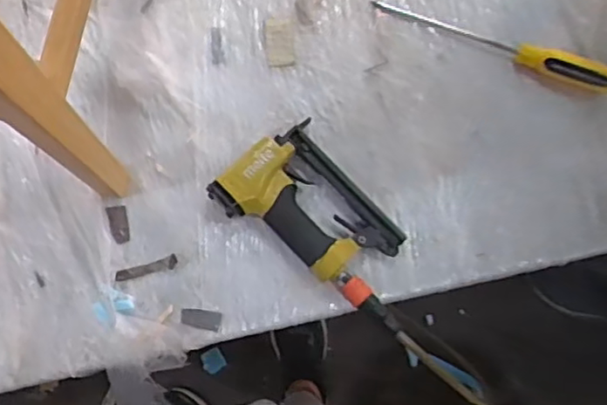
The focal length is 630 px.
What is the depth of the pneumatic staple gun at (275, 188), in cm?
71.2
